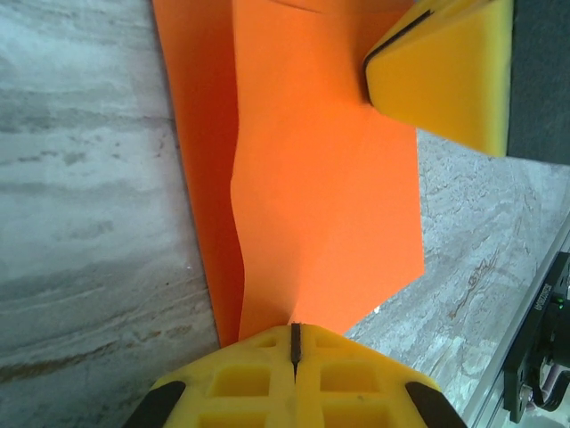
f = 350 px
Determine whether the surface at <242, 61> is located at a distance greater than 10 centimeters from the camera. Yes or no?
no

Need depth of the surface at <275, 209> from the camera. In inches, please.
The camera is 3.4 inches from the surface at <275, 209>.

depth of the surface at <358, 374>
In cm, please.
I'd estimate 6.9 centimeters.

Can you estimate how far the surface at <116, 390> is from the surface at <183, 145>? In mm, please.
About 48 millimeters, straight-line.

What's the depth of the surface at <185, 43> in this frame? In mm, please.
It's about 65 millimeters away.

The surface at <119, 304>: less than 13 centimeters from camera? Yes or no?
yes

